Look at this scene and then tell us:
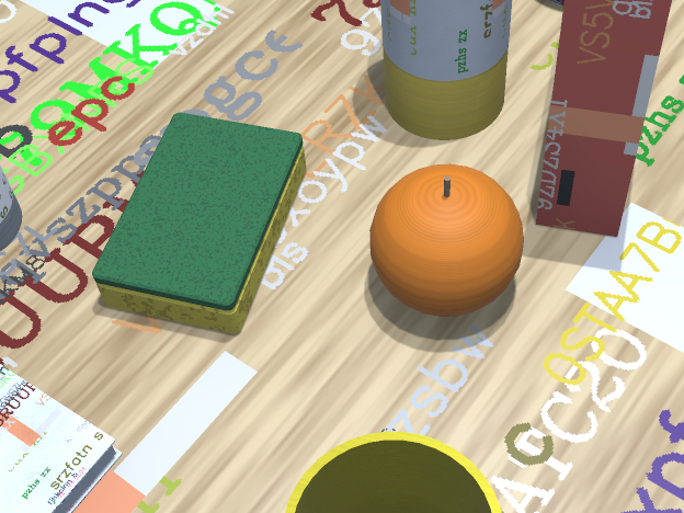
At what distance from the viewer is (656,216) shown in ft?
1.613

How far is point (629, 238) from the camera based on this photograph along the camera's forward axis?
1.592 feet

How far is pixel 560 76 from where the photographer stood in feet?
1.370

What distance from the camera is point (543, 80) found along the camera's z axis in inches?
21.57

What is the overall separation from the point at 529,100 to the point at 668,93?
0.224ft

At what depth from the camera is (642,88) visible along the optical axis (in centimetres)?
41.2

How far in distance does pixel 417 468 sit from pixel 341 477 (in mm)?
26

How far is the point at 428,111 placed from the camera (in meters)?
0.514

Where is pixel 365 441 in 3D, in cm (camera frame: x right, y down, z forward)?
(0.8, 5.9, 34.6)

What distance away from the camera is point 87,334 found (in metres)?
0.474

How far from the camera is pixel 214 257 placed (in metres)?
0.463

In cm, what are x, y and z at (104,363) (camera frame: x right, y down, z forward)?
(-10.2, 4.6, 46.4)

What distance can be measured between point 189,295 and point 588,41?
190 millimetres

